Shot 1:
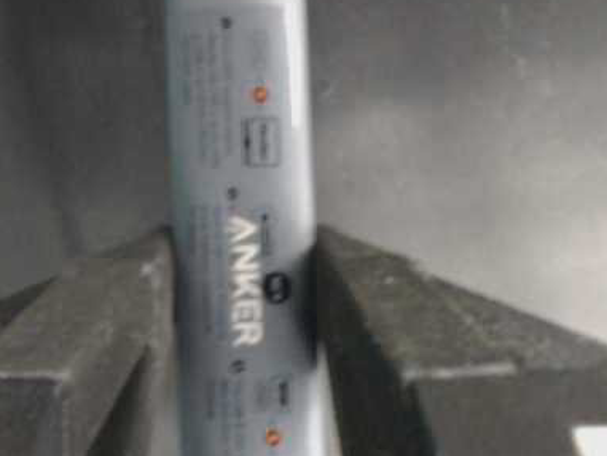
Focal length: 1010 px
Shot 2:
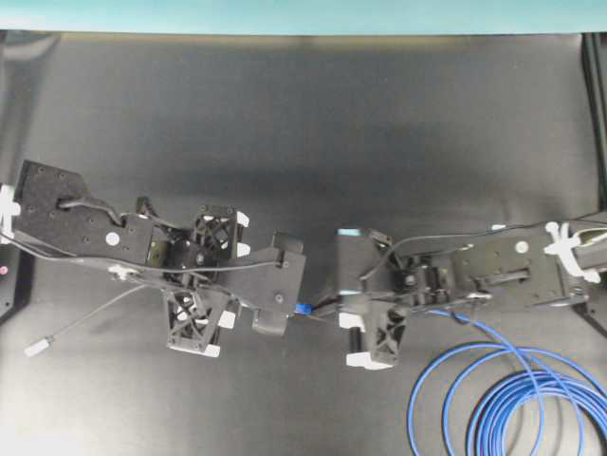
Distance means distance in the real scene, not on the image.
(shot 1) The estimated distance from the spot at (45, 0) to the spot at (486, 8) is 4 inches.
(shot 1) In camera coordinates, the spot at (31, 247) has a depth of 9 inches.
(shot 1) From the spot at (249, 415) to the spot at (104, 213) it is 4 inches.
